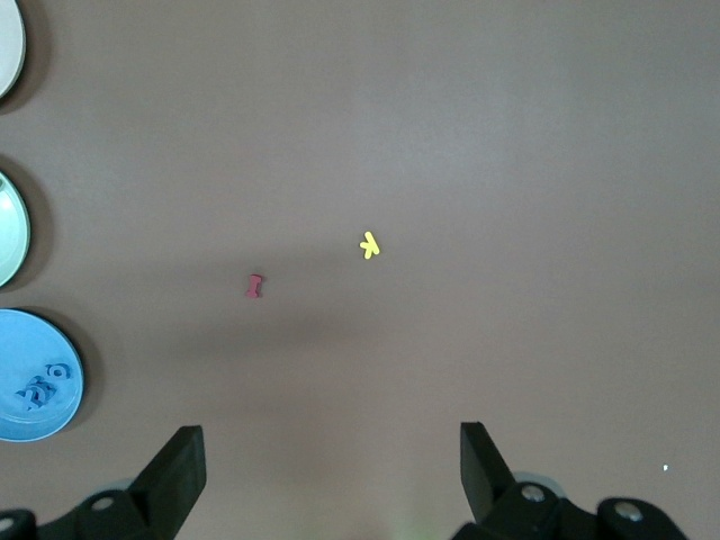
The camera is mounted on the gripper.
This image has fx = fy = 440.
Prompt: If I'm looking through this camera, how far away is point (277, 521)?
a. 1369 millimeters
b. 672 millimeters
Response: b

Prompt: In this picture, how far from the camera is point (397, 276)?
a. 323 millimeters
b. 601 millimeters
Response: b

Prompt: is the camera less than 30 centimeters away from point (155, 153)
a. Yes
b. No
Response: b

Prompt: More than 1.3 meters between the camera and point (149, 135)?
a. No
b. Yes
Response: a

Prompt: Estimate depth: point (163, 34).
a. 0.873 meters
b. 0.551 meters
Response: b

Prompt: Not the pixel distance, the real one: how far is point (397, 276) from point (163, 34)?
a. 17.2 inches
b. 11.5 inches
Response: a

